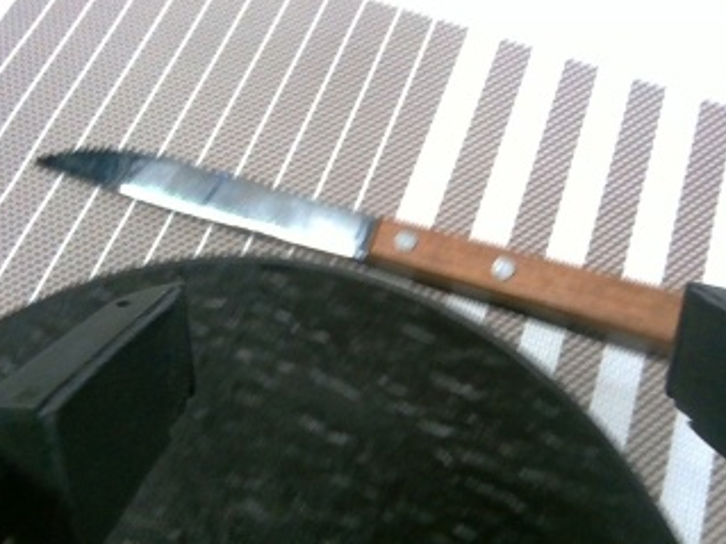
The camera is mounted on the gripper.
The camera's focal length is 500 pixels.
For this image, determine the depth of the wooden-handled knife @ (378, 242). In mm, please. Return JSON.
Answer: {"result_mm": 134}
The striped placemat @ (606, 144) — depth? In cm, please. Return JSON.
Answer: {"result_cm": 15.2}
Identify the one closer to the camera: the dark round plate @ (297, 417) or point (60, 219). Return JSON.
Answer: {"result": "dark round plate @ (297, 417)"}
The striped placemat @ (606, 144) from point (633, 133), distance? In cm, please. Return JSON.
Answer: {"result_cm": 1.0}
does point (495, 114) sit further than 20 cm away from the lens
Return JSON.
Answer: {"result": false}
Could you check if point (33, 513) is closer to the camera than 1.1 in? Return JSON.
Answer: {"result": false}
